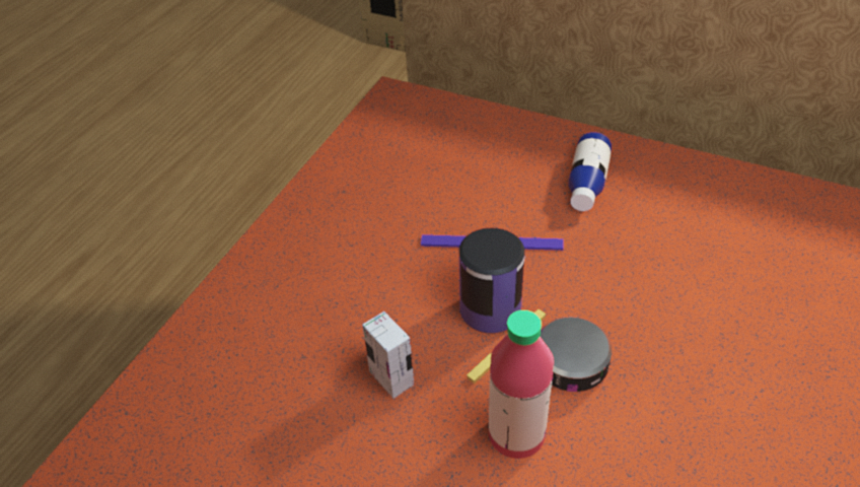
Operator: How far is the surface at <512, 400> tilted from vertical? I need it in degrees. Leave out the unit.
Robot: 0
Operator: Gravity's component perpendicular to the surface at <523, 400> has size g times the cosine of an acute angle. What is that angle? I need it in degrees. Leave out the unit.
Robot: 90
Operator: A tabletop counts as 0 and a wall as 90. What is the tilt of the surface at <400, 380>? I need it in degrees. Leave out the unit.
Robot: 90
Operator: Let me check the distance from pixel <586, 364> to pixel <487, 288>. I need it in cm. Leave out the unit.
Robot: 13.5
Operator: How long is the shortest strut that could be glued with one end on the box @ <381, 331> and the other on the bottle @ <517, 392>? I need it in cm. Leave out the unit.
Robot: 9.8
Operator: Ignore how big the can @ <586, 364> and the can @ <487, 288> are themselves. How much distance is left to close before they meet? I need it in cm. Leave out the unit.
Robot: 3.9
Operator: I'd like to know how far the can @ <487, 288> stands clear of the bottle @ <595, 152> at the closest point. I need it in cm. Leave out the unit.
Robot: 16.6
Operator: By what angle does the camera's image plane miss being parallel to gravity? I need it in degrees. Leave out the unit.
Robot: 45
